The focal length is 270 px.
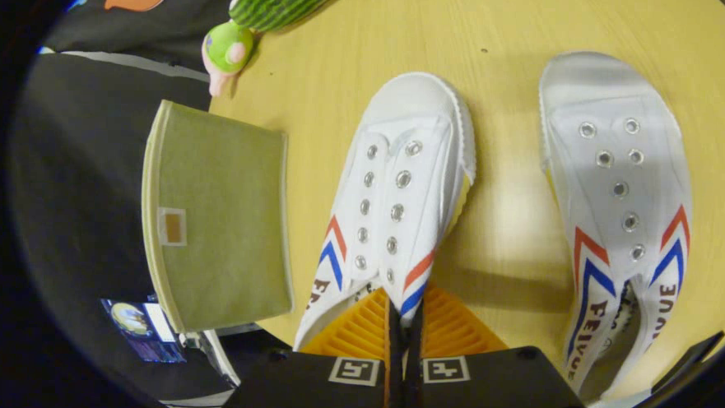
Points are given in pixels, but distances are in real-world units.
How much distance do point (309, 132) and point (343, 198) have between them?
0.548ft

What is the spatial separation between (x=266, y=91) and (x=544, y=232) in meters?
0.446

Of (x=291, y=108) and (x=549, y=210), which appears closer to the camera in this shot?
(x=549, y=210)

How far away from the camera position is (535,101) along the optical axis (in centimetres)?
14.3

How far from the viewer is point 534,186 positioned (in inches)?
5.68

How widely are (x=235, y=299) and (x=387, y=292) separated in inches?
9.16

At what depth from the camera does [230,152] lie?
273 millimetres

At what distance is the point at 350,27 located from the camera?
0.277 meters

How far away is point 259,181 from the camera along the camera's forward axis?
30.4cm

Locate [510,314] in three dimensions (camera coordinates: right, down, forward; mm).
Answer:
(96, 91, 145)

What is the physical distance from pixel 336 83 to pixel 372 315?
27.4 centimetres

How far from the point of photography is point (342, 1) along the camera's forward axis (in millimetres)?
299

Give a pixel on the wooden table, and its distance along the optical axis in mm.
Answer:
(513, 28), 147 mm

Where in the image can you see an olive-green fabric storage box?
[220,217]

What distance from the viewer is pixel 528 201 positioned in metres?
0.146

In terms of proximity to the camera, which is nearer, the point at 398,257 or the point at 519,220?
the point at 398,257

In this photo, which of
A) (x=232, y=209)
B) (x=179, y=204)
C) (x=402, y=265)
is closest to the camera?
(x=402, y=265)

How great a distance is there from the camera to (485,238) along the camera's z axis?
6.43 inches

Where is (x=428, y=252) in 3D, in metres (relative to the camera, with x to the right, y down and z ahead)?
(0.028, 0.024, 0.110)
